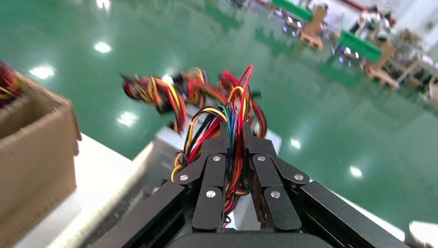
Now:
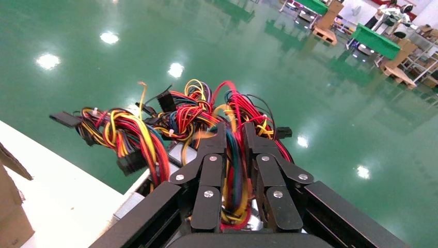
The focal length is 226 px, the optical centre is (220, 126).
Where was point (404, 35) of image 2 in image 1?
[385, 39]
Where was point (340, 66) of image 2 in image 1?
[327, 70]
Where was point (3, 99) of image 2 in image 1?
hidden
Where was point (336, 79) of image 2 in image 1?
[324, 82]
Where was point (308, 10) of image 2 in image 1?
[295, 17]
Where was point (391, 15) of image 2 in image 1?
[372, 20]
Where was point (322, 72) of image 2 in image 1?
[310, 74]
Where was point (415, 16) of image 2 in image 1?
[394, 21]
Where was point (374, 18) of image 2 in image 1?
[356, 23]
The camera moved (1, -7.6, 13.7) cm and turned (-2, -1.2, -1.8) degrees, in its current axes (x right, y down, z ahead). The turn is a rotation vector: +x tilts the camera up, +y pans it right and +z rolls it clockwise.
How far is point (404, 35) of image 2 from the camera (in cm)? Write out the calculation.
Match in image 1: (385, 39)
Lens distortion: small
Corrected for the turn = (385, 39) rotated by (2, 1.2, 1.8) degrees = (398, 34)
Shift in x = 398 − 404 = -6 px, too small to triangulate
Depth ≈ 336.1 cm
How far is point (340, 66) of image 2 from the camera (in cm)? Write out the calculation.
Match in image 1: (327, 70)
Lens distortion: small
Corrected for the turn = (327, 70) rotated by (2, 1.2, 1.8) degrees = (336, 64)
Shift in x = 336 − 340 = -4 px, too small to triangulate
Depth ≈ 282.4 cm
